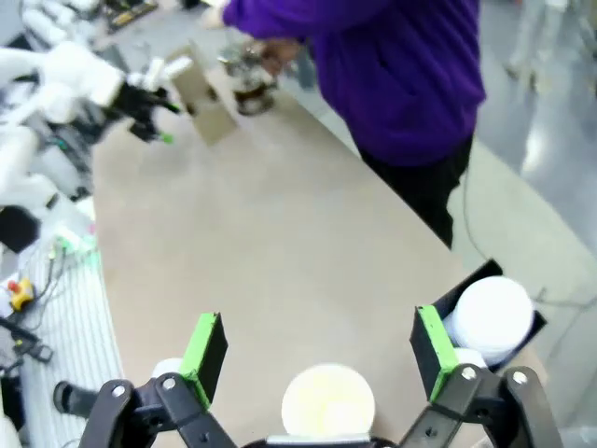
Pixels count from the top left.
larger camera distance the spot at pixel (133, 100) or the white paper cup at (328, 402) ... the spot at pixel (133, 100)
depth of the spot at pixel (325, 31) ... 0.452m
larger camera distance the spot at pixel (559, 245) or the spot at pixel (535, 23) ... the spot at pixel (535, 23)
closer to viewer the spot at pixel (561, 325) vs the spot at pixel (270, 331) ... the spot at pixel (270, 331)
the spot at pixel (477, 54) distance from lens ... 0.497m
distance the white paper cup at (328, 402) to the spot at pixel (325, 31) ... 0.493m
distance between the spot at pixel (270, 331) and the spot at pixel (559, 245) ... 1.652m
